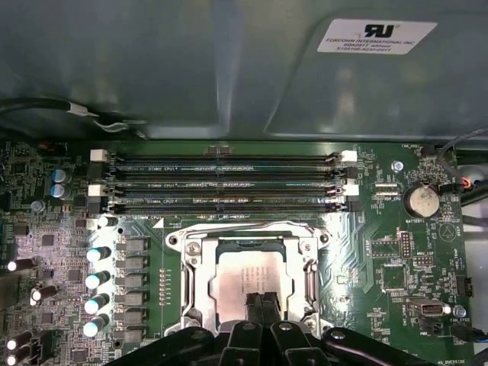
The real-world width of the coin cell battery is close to 2.3 centimetres.
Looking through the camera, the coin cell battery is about 19.5 centimetres away.
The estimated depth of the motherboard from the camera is 19.6 centimetres.
